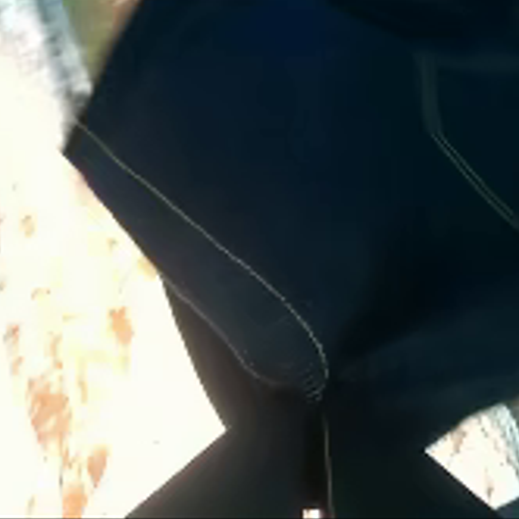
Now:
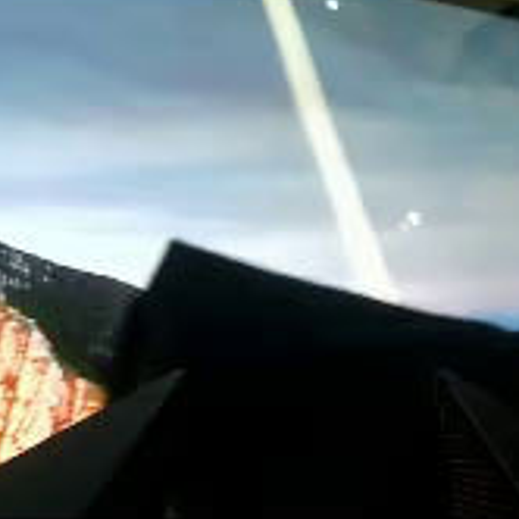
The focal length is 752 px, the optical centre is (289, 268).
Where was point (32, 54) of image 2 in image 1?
out of view
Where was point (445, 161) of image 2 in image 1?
out of view
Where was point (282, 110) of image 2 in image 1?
out of view
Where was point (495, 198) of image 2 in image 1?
out of view
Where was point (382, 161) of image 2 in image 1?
out of view
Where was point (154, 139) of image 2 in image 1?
out of view
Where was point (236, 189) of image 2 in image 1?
out of view
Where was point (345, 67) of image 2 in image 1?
out of view
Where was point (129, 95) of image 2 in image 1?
out of view
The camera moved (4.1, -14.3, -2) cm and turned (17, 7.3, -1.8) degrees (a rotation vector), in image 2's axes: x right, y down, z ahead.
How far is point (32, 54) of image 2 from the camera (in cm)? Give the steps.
Same point in image 1: out of view, so can't triangulate
Estimated depth ~ 62.0 cm
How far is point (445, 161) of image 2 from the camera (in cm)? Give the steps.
Same point in image 1: out of view, so can't triangulate
Estimated depth ~ 80.0 cm
